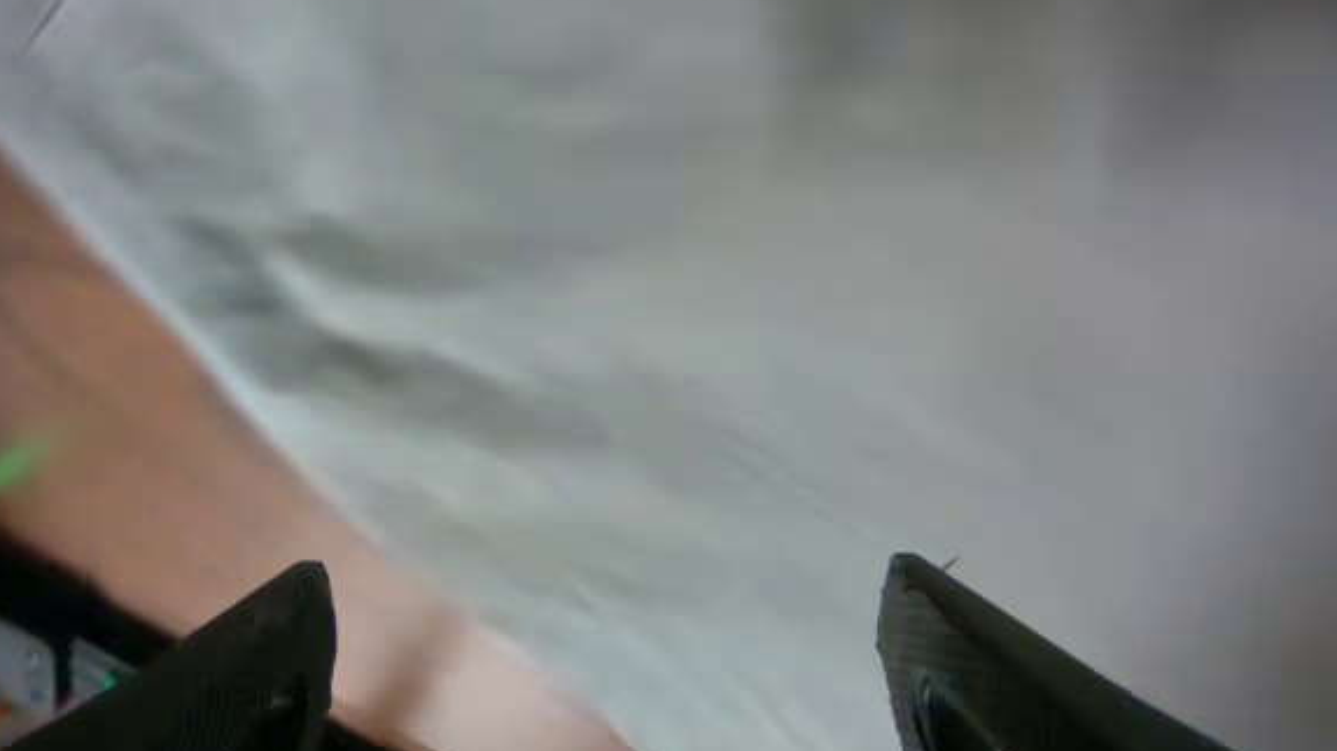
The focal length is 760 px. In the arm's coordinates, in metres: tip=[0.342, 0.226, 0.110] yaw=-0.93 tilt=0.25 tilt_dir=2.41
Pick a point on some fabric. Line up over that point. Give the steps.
Fabric: pixel (740, 255)
Where the gripper would land: (717, 260)
Gap right in the image ~ 0.005 m
Gap up in the image ~ 0.002 m
Image right, in the arm's axes = (cos(yaw), sin(yaw)) = (cos(-0.93), sin(-0.93)) = (0.598, -0.802)
Image up, in the arm's axes = (-sin(yaw), cos(yaw)) = (0.802, 0.598)
Move = gap right * image right + gap up * image up = 0.005 * (0.598, -0.802) + 0.002 * (0.802, 0.598) = (0.005, -0.003) m
Target = tip + move = (0.342, 0.226) + (0.005, -0.003) = (0.347, 0.223) m
Distance to move = sqrt(0.005**2 + (-0.003)**2) = 0.006 m
Lined up before the move (within 0.02 m)? 0.006 < 0.02, so yes
